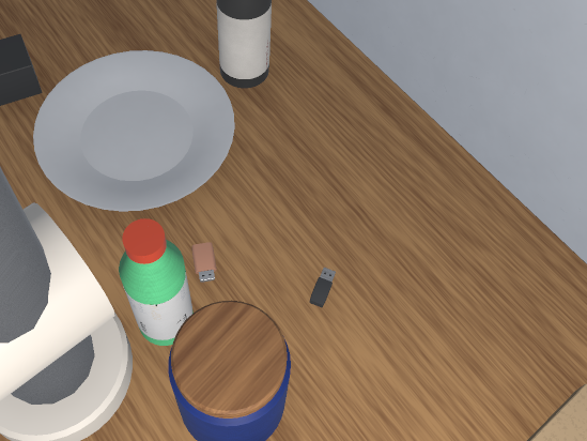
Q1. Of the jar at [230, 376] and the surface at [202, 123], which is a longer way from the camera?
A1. surface at [202, 123]

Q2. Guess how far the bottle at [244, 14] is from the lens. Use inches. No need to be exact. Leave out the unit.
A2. 26

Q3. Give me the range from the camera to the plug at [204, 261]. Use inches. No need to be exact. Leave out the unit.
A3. 26

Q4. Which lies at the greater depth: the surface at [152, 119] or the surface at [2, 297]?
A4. surface at [152, 119]

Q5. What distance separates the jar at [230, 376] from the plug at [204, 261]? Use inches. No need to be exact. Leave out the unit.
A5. 7

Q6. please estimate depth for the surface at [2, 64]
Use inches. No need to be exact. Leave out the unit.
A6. 28

